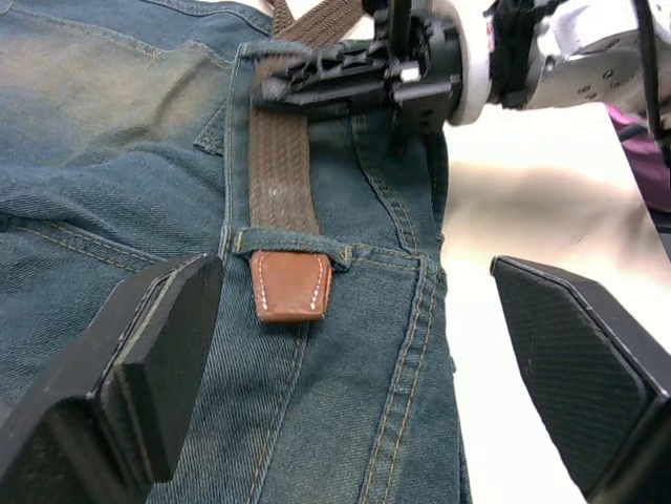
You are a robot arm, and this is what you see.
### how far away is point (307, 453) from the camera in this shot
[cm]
16.3 centimeters

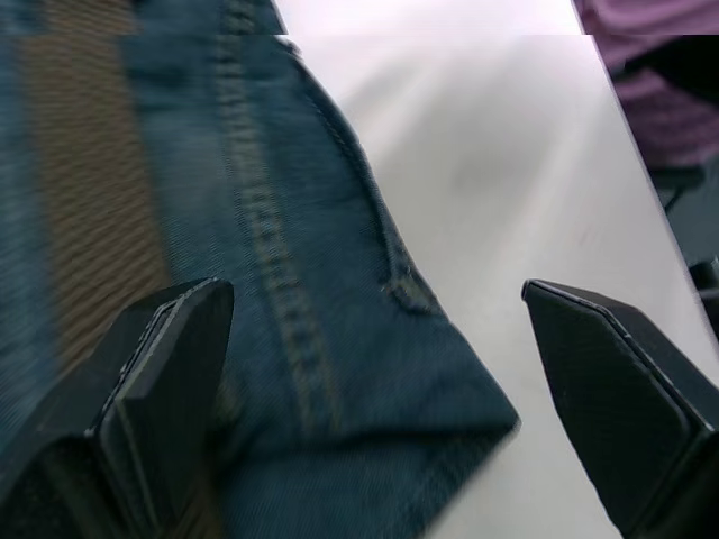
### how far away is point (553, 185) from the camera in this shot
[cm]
23.8 centimeters

